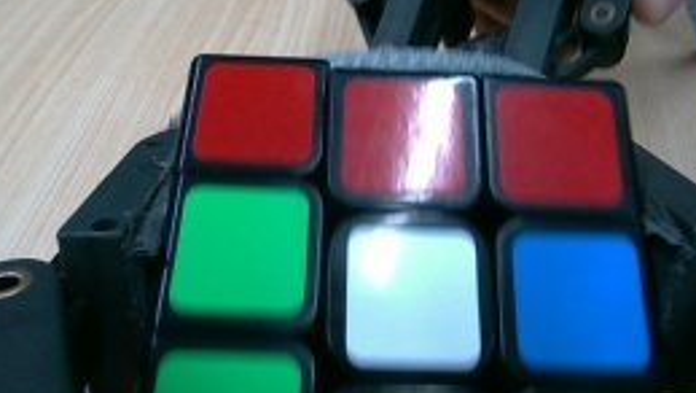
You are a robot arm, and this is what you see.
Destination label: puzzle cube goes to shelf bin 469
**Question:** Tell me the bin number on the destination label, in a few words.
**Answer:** Bin 469

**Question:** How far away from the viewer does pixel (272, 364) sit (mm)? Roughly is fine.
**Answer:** Maybe 72 millimeters.

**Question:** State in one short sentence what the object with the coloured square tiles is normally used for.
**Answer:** It is a puzzle that is solved by twisting its sides until each face is one colour.

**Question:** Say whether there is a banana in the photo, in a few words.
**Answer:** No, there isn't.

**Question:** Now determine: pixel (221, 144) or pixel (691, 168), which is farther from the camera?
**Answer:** Pixel (691, 168), it's more distant.

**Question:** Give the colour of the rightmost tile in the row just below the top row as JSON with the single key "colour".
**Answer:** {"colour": "blue"}

